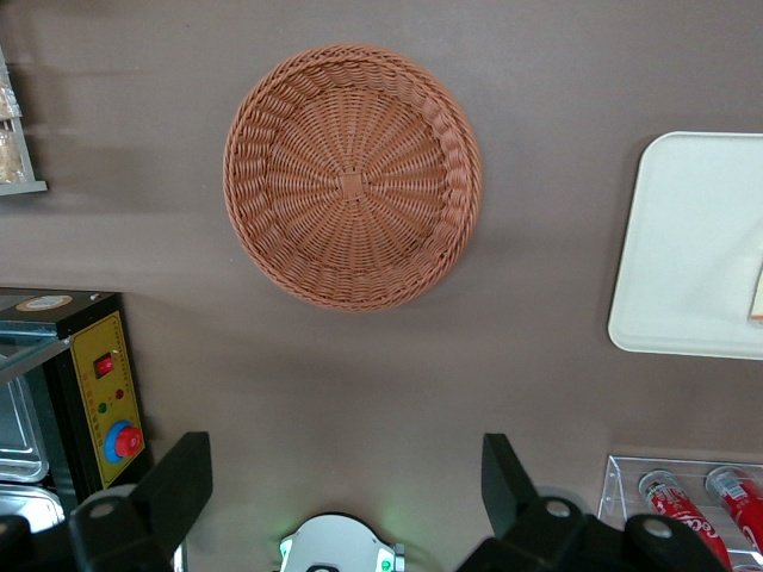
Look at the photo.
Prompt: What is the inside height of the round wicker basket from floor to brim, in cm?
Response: 4.7 cm.

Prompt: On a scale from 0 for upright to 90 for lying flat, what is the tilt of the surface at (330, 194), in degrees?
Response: 89 degrees.

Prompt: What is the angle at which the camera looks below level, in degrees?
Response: 71 degrees.

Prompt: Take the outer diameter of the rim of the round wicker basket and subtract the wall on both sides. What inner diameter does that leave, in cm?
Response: 27.5 cm.

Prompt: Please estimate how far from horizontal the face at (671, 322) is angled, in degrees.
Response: 0 degrees.

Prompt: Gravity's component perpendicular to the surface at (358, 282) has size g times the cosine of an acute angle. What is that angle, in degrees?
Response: 53 degrees.

